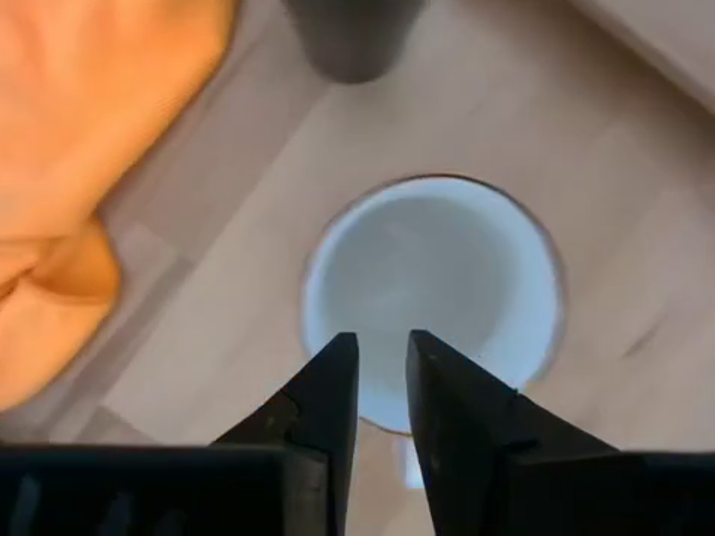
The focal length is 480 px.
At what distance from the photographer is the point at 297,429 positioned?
0.062m

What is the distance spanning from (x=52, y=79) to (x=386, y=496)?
1.006ft

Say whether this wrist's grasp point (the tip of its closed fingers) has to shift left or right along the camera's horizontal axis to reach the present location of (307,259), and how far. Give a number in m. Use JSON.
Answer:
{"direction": "left", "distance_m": 0.035}

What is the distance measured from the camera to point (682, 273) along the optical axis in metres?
0.287

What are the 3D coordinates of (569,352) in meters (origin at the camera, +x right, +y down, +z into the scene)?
(0.125, 0.050, 0.289)

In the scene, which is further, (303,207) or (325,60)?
(303,207)

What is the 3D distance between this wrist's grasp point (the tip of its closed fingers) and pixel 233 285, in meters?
0.189

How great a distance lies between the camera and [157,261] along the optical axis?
0.914ft

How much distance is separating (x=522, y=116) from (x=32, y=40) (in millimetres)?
271

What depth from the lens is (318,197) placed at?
27.7 centimetres

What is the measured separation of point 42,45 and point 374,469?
1.001 feet

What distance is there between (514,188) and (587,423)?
0.149m

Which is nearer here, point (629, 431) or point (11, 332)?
point (11, 332)

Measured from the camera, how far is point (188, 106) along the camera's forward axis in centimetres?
27.0

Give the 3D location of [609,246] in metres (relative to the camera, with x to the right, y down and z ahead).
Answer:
(0.146, -0.013, 0.284)

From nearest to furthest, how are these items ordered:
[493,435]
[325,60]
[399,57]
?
[493,435], [325,60], [399,57]

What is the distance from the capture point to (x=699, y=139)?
27.9cm

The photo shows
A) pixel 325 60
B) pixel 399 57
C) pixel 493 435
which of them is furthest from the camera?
pixel 399 57

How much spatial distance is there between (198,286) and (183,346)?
1.47 inches

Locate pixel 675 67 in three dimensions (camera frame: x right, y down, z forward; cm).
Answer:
(15.1, -9.5, 23.4)

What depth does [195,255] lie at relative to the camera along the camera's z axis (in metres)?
0.279

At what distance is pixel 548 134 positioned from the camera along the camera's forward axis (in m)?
0.277

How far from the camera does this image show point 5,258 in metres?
0.254

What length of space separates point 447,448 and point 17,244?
0.264m

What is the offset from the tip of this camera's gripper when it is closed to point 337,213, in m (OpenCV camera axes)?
(-0.018, -0.051, 0.169)

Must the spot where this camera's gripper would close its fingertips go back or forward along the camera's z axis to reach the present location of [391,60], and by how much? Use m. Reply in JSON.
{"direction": "forward", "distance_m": 0.138}

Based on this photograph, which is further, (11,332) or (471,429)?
(11,332)
